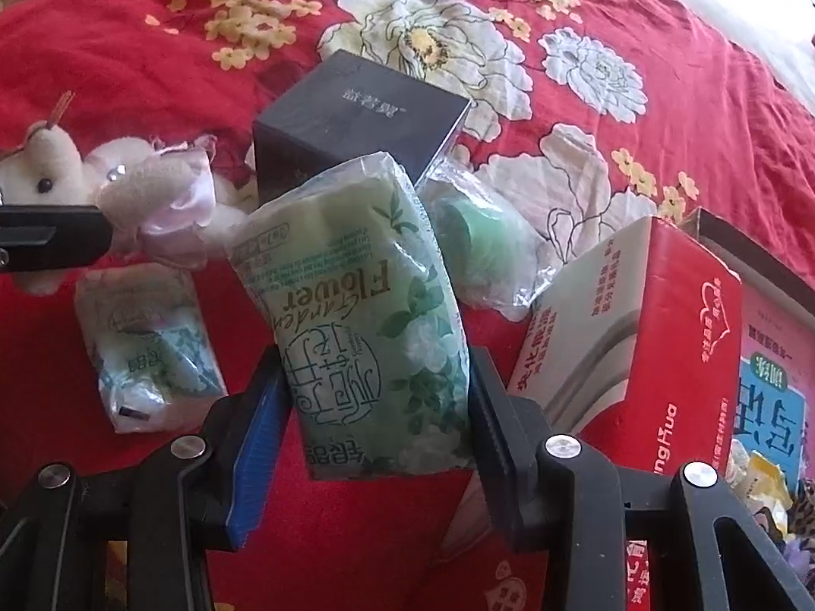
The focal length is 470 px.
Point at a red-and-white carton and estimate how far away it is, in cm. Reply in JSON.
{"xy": [633, 339], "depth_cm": 13.7}
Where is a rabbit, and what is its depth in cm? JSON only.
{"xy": [86, 180], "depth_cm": 12.9}
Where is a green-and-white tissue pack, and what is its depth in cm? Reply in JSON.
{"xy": [368, 309], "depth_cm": 10.4}
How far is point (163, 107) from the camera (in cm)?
24.9
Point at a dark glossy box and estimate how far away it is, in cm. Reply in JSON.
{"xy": [360, 127], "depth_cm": 19.2}
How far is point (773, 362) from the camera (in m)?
0.237
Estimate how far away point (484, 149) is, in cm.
27.5
